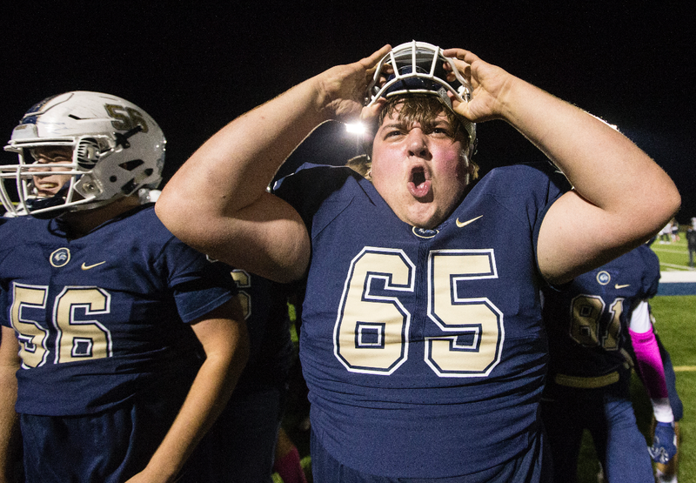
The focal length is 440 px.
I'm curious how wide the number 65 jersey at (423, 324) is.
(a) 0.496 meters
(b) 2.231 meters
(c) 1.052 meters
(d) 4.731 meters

a

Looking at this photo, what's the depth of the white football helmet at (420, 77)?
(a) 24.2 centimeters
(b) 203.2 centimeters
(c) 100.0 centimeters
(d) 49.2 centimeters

c

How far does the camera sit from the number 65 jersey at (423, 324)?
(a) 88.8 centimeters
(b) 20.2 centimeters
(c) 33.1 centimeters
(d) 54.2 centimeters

a

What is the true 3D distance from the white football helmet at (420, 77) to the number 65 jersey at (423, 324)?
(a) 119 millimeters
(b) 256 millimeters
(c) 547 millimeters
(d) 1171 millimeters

c

